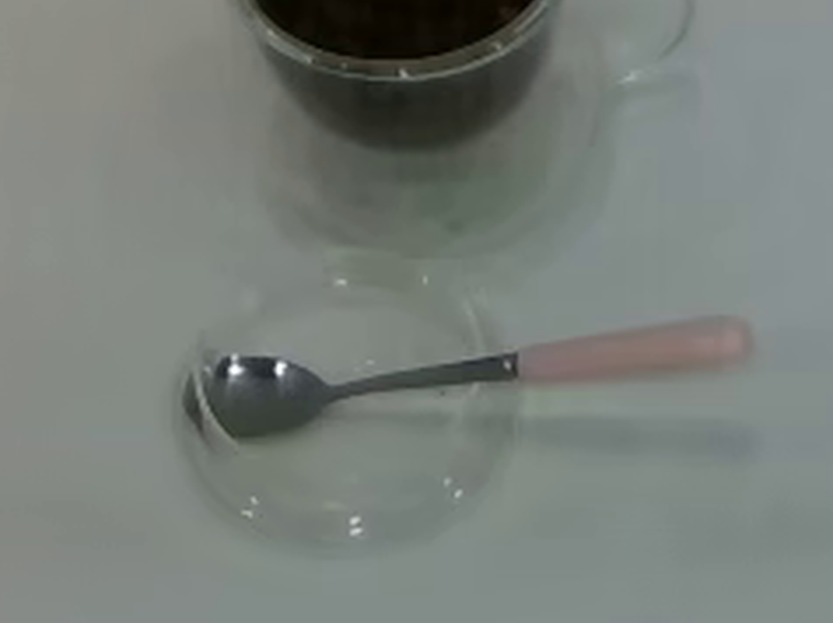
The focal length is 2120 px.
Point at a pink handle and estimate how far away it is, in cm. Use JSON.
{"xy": [715, 341], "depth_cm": 55.1}
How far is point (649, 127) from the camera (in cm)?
59.8
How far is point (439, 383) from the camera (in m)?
0.56
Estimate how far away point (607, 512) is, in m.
0.54
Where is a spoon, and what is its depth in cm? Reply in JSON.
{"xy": [257, 393], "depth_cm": 55.0}
